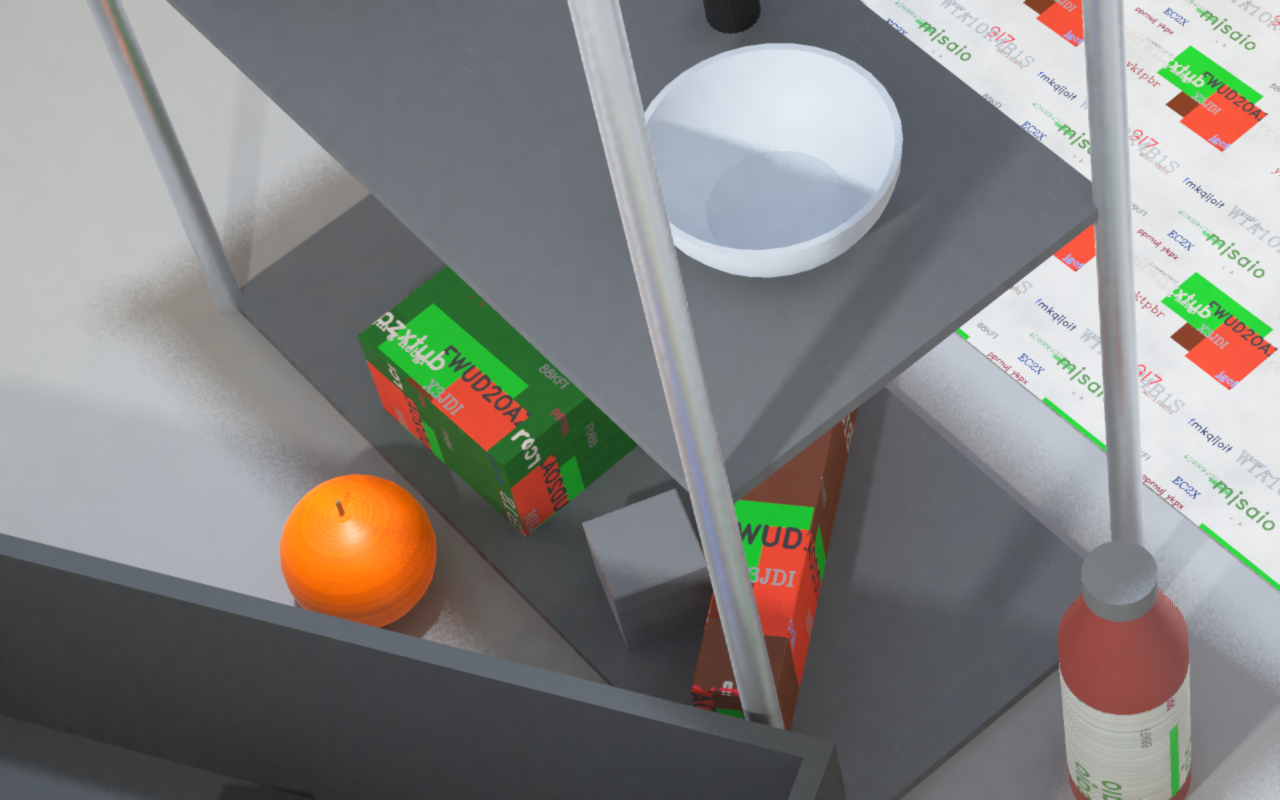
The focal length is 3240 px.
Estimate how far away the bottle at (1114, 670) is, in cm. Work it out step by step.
True span ≈ 5.2 cm
Edge pixels: (1060, 672), (1188, 669)
Apparent span = sqrt((1188 - 1060)^2 + (672 - 669)^2) = 128 px
Distance from the camera = focal length * true span / apparent span = 3240 * 5.2 / 128 = 131.6 cm
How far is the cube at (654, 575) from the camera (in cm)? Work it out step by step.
True span ≈ 6.2 cm
Edge pixels: (629, 506), (676, 632)
Apparent span = sqrt((676 - 629)^2 + (632 - 506)^2) = 134 px
Distance from the camera = focal length * true span / apparent span = 3240 * 6.2 / 134 = 149.9 cm
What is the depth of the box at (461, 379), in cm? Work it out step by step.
True span ≈ 12.5 cm
Edge pixels: (388, 311), (580, 492)
Apparent span = sqrt((580 - 388)^2 + (492 - 311)^2) = 264 px
Distance from the camera = focal length * true span / apparent span = 3240 * 12.5 / 264 = 153.4 cm
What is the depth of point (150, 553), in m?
1.561
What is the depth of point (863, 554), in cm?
149.4
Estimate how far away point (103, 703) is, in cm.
146.1
